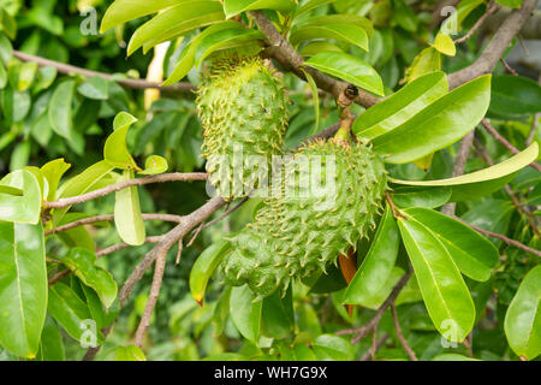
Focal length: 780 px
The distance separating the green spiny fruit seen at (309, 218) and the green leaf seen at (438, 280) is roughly 4.9 inches.
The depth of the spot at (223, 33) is 28.0 inches.
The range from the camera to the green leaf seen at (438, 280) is 26.6 inches.
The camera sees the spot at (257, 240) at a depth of 27.8 inches.
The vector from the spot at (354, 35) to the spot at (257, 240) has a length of 8.4 inches.
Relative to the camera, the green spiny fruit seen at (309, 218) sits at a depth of 27.1 inches.
